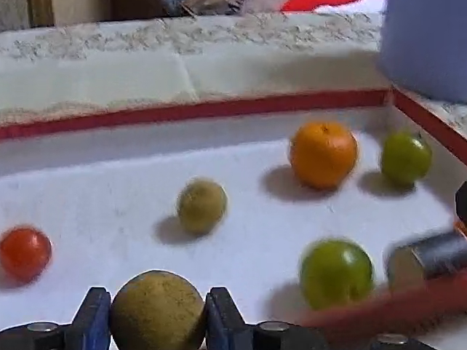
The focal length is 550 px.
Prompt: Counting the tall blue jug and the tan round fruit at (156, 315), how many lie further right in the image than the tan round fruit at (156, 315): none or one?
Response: one

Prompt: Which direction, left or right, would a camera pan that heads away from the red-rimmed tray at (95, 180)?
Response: right

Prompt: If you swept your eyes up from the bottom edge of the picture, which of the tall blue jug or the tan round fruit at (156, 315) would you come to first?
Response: the tan round fruit

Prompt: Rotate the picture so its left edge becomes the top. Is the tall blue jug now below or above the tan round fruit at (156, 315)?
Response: below

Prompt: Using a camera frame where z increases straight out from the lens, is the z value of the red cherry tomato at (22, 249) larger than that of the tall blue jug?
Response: no

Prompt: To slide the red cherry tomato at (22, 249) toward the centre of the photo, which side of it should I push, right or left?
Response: left

